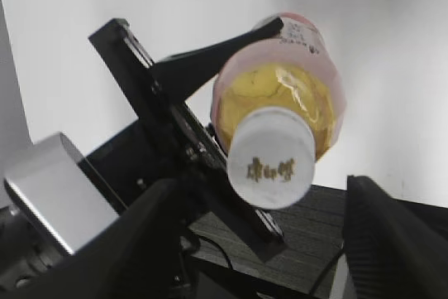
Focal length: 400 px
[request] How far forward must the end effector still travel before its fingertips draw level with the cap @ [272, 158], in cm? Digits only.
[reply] 1.2
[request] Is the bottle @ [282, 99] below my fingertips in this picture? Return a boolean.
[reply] False
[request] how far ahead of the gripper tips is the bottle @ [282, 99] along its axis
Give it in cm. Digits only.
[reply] 4.0
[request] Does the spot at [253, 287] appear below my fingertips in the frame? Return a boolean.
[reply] True
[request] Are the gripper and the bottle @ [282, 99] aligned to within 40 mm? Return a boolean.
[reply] True
